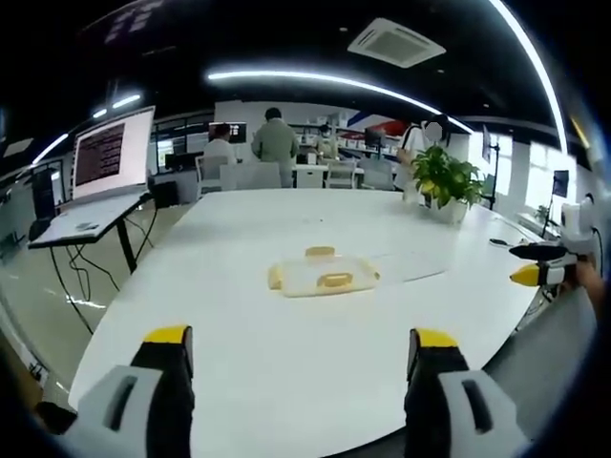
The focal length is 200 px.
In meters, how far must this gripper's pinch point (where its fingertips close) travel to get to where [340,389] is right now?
0.128

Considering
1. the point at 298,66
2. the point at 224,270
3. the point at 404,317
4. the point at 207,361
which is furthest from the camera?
the point at 298,66

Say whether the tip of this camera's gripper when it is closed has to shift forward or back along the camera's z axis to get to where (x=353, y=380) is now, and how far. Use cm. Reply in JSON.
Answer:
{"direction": "forward", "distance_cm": 5.3}

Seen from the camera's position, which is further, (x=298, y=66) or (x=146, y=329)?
(x=298, y=66)

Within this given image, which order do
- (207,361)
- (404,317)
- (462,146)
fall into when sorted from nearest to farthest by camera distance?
(207,361)
(404,317)
(462,146)

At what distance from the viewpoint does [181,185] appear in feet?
13.618

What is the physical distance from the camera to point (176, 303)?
0.271m

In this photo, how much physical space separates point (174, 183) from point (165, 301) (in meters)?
4.945

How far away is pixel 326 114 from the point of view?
5151 millimetres

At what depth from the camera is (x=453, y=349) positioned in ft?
0.218

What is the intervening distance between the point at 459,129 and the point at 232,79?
6.480 meters

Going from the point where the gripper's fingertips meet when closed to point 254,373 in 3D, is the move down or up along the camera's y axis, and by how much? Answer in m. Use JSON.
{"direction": "down", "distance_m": 0.103}

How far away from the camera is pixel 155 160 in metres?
3.959

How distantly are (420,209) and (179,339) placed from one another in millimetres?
1087

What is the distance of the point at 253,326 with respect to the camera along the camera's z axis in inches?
9.87

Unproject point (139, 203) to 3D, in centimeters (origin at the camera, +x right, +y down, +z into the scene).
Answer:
(-39.1, -8.0, 36.5)

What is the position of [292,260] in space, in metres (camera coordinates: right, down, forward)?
(-0.020, 0.050, 0.418)

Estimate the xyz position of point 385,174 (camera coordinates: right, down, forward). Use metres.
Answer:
(1.075, -0.812, 2.364)

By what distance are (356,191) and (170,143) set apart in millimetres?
5245

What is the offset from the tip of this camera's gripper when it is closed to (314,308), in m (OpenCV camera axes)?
(0.021, 0.058, 0.167)

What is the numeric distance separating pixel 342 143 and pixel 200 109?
414.9cm

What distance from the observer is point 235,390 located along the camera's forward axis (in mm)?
159

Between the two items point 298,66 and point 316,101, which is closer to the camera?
point 298,66

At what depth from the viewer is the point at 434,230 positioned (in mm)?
627

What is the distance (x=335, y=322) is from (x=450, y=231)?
656mm

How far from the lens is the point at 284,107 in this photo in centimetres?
488.1

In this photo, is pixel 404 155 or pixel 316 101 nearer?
pixel 404 155
